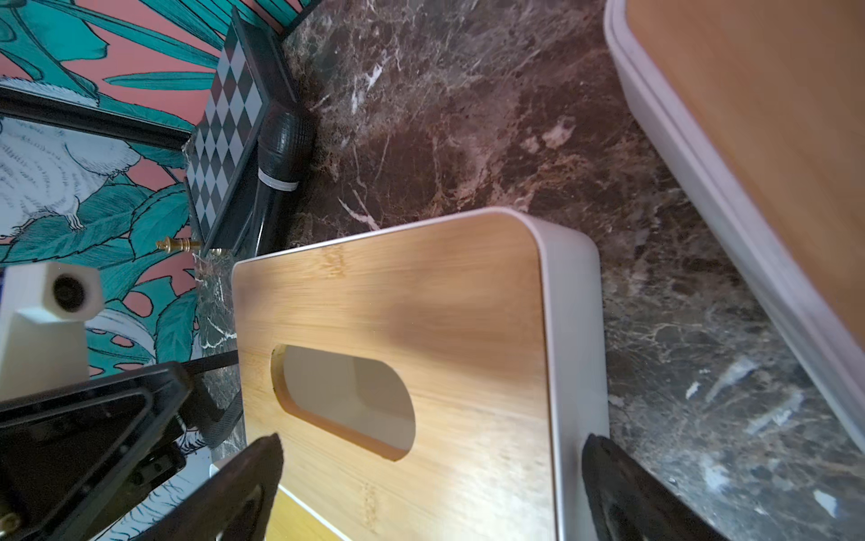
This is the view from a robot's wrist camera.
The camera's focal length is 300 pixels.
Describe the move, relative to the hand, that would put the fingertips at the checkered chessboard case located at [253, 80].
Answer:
Your fingertips get to the checkered chessboard case located at [253, 80] if you move the hand 16.8 centimetres to the left, 11.7 centimetres up and 27.0 centimetres forward.
